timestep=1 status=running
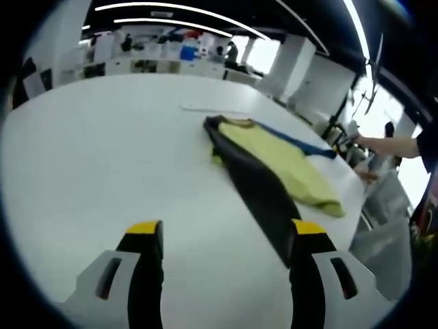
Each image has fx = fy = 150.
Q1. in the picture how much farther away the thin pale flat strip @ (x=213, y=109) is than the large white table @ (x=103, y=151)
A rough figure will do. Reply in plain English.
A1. Compared with the large white table @ (x=103, y=151), the thin pale flat strip @ (x=213, y=109) is farther from the lens by 280 mm.

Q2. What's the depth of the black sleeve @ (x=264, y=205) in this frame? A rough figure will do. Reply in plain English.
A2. The distance between the lens and the black sleeve @ (x=264, y=205) is 238 mm.

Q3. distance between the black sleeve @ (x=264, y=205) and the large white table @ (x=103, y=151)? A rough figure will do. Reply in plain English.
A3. A straight line from the black sleeve @ (x=264, y=205) to the large white table @ (x=103, y=151) would be 324 mm long.

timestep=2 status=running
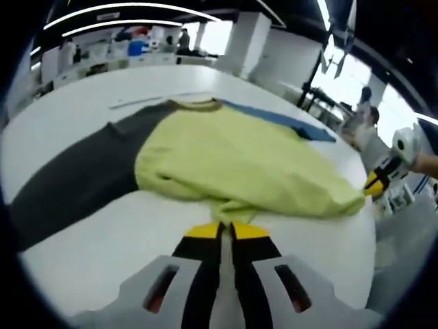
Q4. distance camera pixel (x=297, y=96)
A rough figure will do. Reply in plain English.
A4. By my estimate, pixel (x=297, y=96) is 1709 mm from the camera.

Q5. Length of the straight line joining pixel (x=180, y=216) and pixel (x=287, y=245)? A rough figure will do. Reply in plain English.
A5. Straight-line distance, pixel (x=180, y=216) to pixel (x=287, y=245): 109 mm.

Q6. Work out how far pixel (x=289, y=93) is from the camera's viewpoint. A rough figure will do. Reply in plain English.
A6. In this image, the depth of pixel (x=289, y=93) is roughly 1781 mm.

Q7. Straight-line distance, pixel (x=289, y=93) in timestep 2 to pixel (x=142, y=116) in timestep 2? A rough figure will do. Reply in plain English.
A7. In the real scene, pixel (x=289, y=93) in timestep 2 and pixel (x=142, y=116) in timestep 2 are separated by 2091 mm, point to point.

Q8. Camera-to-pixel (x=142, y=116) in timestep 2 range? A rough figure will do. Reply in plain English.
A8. By my estimate, pixel (x=142, y=116) in timestep 2 is 218 mm from the camera.

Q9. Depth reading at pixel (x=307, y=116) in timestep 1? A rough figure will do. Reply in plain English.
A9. Pixel (x=307, y=116) in timestep 1 has a depth from the camera of 3976 mm.

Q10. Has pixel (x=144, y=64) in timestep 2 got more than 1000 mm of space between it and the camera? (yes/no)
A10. Yes

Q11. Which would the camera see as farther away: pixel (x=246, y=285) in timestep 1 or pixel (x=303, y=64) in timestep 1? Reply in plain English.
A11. Between pixel (x=246, y=285) in timestep 1 and pixel (x=303, y=64) in timestep 1, the object deeper in the scene is pixel (x=303, y=64) in timestep 1.

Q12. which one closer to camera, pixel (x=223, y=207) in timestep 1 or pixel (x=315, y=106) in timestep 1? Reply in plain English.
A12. Of pixel (x=223, y=207) in timestep 1 and pixel (x=315, y=106) in timestep 1, the camera is closer to pixel (x=223, y=207) in timestep 1.

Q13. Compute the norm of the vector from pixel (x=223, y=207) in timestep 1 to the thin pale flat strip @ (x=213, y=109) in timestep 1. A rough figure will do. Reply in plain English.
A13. From pixel (x=223, y=207) in timestep 1 to the thin pale flat strip @ (x=213, y=109) in timestep 1 it is 378 mm.

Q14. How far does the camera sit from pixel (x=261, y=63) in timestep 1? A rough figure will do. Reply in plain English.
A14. The camera is separated from pixel (x=261, y=63) in timestep 1 by 4445 mm.

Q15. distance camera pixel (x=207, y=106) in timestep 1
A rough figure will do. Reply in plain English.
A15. Seen from the camera, pixel (x=207, y=106) in timestep 1 lies at a depth of 495 mm.

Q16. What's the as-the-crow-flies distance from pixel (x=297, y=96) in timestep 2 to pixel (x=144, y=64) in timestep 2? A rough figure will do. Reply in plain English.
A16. The 3D distance between pixel (x=297, y=96) in timestep 2 and pixel (x=144, y=64) in timestep 2 comes to 2212 mm.

